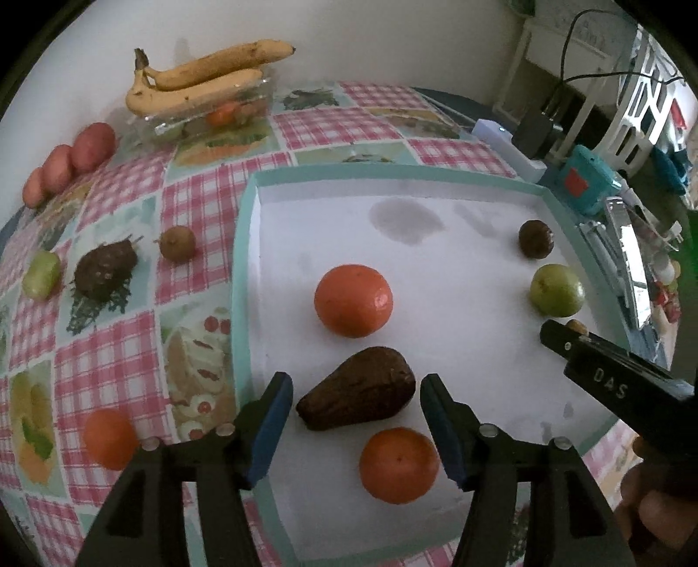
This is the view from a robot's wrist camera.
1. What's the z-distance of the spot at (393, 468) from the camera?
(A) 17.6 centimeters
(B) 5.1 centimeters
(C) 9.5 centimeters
(C) 9.5 centimeters
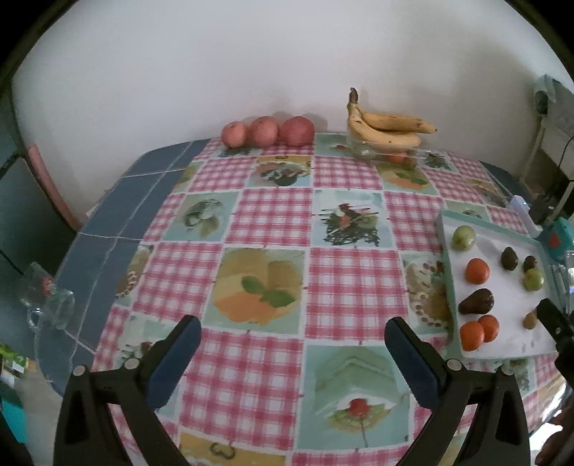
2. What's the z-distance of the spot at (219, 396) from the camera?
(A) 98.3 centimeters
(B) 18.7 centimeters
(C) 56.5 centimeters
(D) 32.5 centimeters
(B) 18.7 centimeters
